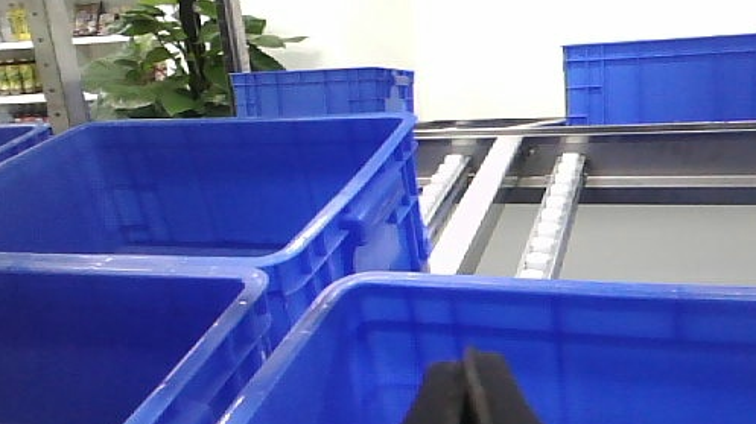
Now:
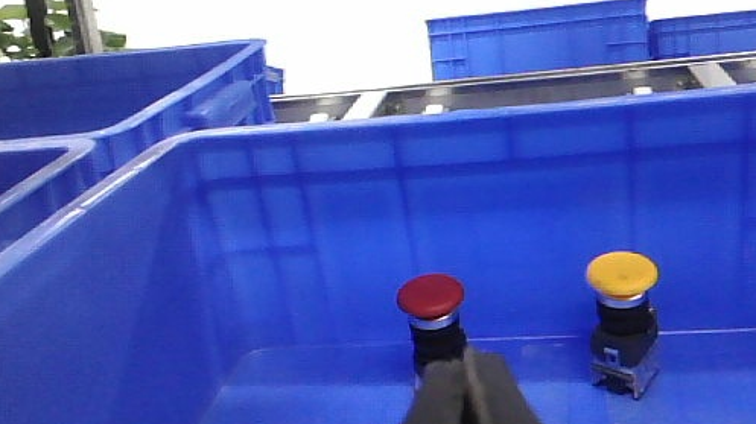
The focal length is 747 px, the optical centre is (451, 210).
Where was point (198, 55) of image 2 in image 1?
[350, 126]
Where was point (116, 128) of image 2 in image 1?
[284, 253]
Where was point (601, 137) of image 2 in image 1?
out of view
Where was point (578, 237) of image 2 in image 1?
[743, 419]
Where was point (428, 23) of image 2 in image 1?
[564, 48]
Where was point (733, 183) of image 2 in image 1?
out of view
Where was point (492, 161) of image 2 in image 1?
[656, 338]
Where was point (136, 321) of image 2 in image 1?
out of view
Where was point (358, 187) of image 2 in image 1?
[514, 344]
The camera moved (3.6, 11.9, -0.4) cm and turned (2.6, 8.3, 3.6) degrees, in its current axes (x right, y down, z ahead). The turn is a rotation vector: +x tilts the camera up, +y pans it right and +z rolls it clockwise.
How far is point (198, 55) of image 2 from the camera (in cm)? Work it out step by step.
Same point in image 1: (350, 126)
Lens distortion: small
Corrected for the turn = (350, 126) rotated by (-2.6, -8.3, -3.6) degrees = (233, 168)
Shift in y = 168 − 55 = 113 px
Pixels from centre = 168 − 210 = -42 px
Depth = (focal length × move down − pixels from centre × move ahead) / shift = (747 × 11.9 − (-42) × (-0.4)) / 113 = (8889.3 − 16.8) / 113 = 8872.5 / 113 = 78.5 cm
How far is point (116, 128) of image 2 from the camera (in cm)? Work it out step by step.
Same point in image 1: (284, 253)
Lens distortion: small
Corrected for the turn = (284, 253) rotated by (-2.6, -8.3, -3.6) degrees = (169, 304)
Shift in y = 304 − 128 = 176 px
Pixels from centre = 304 − 210 = 94 px
Depth = (focal length × move down − pixels from centre × move ahead) / shift = (747 × 11.9 − 94 × (-0.4)) / 176 = (8889.3 − (-37.6)) / 176 = 8926.9 / 176 = 50.7 cm
